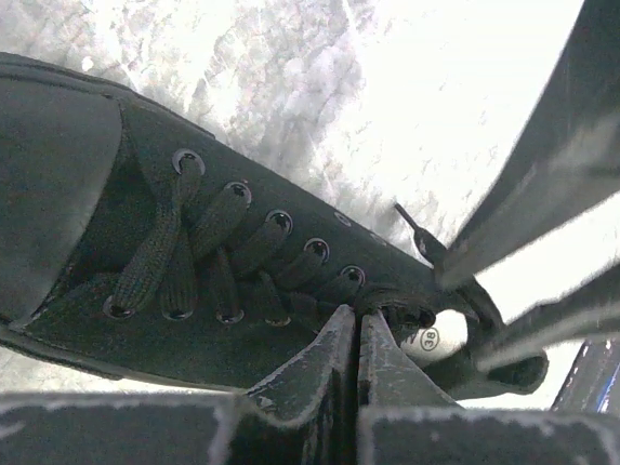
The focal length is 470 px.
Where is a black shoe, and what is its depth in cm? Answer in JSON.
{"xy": [131, 256], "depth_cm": 13.4}
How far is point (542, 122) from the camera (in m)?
0.113
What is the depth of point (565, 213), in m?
0.143
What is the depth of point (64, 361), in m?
0.140
